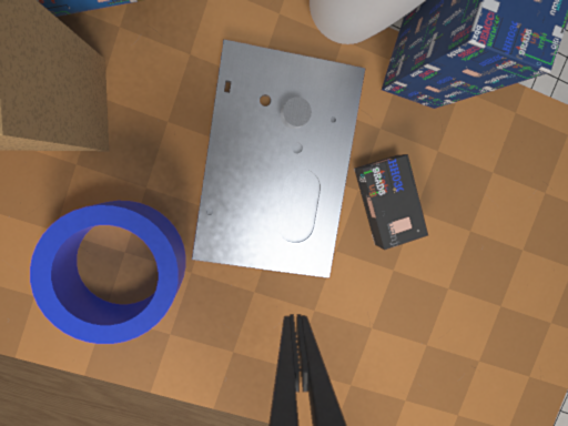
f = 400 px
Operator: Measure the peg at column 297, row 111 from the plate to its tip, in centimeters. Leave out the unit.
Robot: 2.0
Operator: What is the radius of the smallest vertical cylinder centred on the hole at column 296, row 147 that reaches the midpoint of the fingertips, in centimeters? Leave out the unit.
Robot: 8.2
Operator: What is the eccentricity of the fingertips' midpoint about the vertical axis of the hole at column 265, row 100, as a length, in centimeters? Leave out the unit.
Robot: 11.6
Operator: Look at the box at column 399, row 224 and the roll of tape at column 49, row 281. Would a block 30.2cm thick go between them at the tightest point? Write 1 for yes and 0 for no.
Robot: 0
